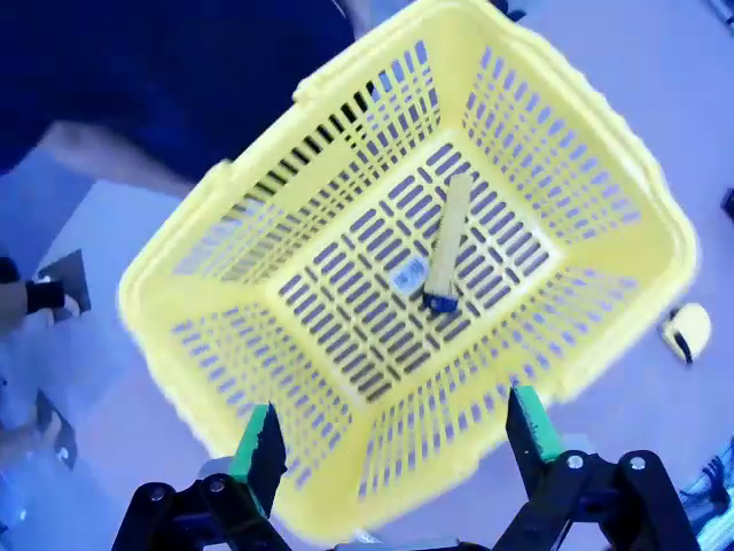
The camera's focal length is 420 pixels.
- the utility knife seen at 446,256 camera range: 40.4cm
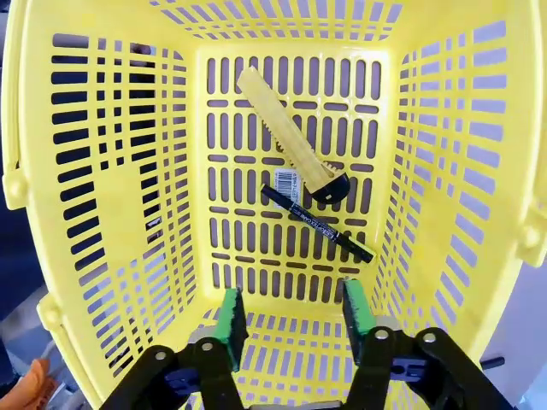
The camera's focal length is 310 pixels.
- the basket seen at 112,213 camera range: 20.2cm
